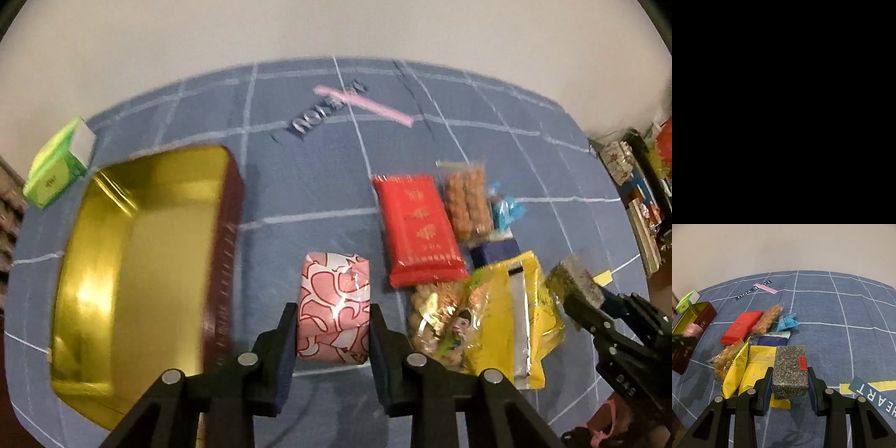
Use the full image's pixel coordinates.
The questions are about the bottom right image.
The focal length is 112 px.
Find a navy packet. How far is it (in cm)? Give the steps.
Pixel: (772, 340)
Edge pixels: (758, 339), (788, 338)
Size in the image = sqrt((788 - 758)**2 + (339 - 338)**2) = 30 px
Physical size ~ 5.6 cm
Distance = focal length * physical size / size in the image = 112 * 5.6 / 30 = 20.9 cm
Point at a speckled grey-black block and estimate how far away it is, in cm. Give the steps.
Pixel: (790, 367)
Edge pixels: (773, 373), (807, 371)
Size in the image = sqrt((807 - 773)**2 + (373 - 371)**2) = 34 px
Physical size ~ 3.3 cm
Distance = focal length * physical size / size in the image = 112 * 3.3 / 34 = 10.9 cm
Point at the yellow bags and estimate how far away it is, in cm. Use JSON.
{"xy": [754, 369], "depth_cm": 14.8}
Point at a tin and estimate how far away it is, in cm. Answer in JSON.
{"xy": [705, 314], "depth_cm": 25.4}
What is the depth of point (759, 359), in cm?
16.1
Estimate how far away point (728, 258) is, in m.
0.355
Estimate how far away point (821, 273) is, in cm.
36.2
